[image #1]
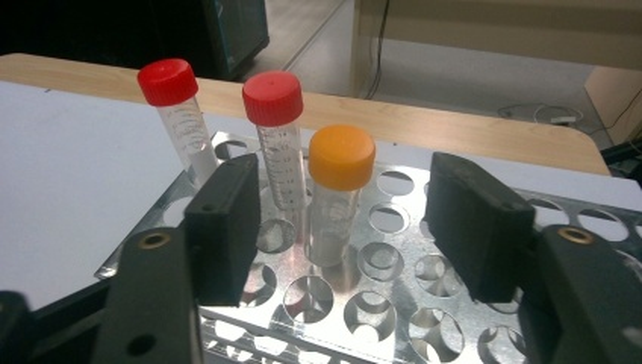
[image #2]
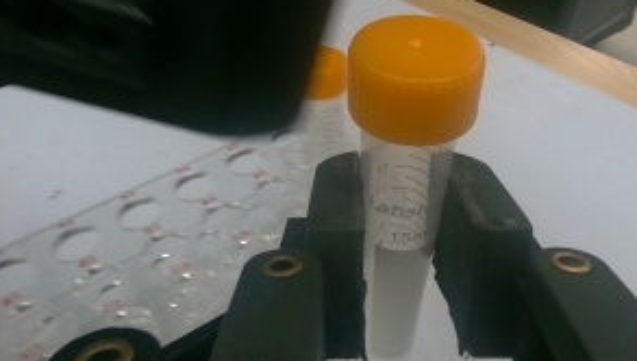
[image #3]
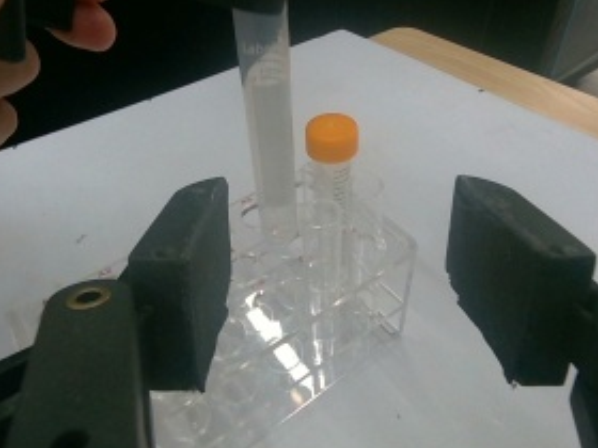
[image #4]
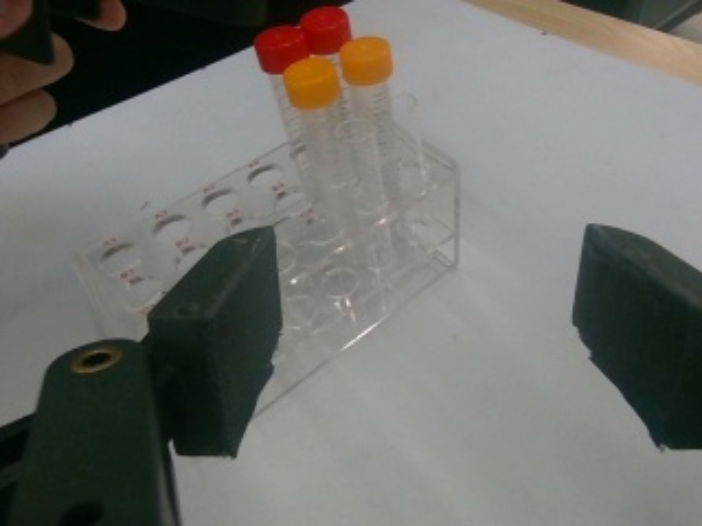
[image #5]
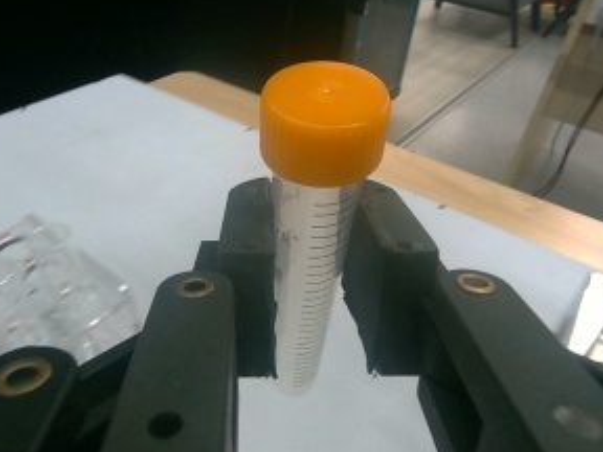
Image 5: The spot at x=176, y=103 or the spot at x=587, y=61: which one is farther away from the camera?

The spot at x=587, y=61.

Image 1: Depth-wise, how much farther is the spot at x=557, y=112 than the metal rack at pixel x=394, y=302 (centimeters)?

148.0 centimetres.

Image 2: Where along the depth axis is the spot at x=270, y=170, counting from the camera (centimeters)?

20.7 centimetres.

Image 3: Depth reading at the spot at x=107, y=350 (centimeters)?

6.2 centimetres.

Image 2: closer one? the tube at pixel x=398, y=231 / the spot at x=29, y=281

The tube at pixel x=398, y=231.

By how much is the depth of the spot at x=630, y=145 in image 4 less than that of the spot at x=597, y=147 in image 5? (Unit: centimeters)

171.3 centimetres.

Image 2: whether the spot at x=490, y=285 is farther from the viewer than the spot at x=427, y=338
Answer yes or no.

No.

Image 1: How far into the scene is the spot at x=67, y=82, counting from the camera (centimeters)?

43.5 centimetres.

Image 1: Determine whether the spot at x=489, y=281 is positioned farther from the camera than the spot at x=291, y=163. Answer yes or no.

No.

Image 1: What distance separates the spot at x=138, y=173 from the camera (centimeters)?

28.1 centimetres.

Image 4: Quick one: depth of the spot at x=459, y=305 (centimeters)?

24.7 centimetres.

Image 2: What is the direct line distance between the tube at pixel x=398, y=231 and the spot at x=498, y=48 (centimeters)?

38.8 centimetres.

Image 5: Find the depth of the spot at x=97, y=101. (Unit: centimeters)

47.0 centimetres.

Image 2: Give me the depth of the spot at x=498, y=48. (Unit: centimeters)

41.4 centimetres.

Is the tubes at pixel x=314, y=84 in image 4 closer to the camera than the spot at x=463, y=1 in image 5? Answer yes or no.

Yes.

